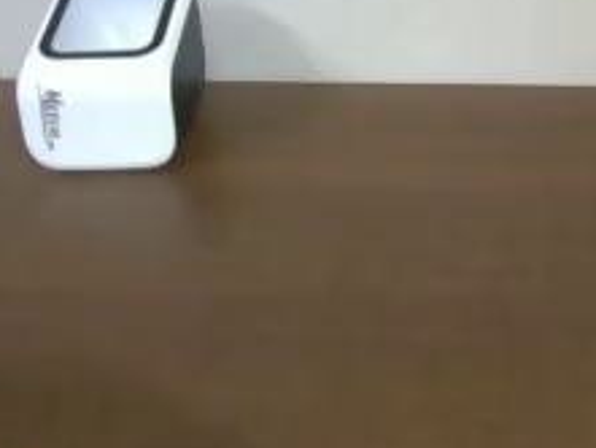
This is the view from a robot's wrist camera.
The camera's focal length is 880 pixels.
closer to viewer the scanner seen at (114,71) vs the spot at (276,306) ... The spot at (276,306)
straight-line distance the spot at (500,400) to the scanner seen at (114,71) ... 30 cm
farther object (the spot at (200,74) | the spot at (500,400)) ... The spot at (200,74)
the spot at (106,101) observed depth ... 53 cm
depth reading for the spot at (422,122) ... 58 cm
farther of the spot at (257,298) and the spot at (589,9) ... The spot at (589,9)
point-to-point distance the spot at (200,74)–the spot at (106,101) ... 9 cm
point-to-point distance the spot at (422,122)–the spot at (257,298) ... 20 cm
